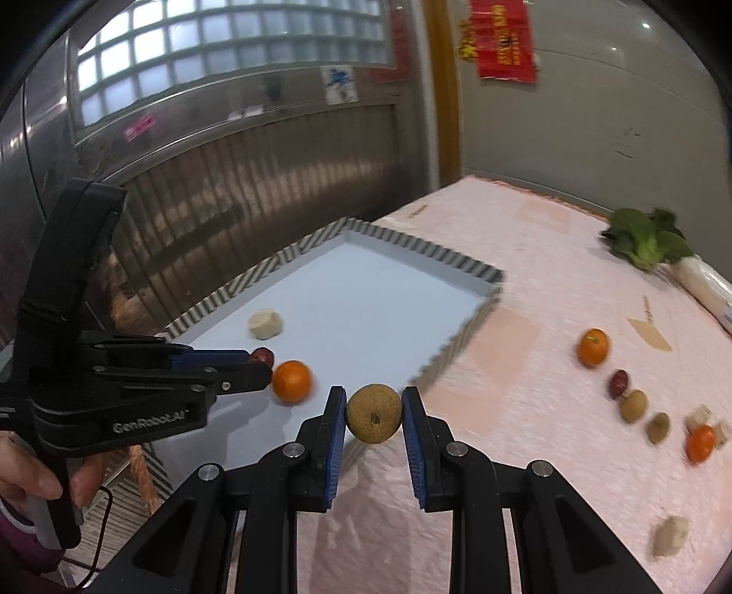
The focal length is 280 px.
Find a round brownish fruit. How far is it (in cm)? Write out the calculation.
Position in the image: (374, 412)
Edge pixels: (374, 383), (374, 444)
Span in pixels = 444 - 383 = 61 px
Physical span ≈ 2.5 cm
Depth = focal length × physical span / span in pixels = 280 × 2.5 / 61 = 11.5 cm
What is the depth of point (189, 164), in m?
0.294
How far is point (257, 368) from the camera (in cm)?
16.5
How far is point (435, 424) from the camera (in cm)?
8.9
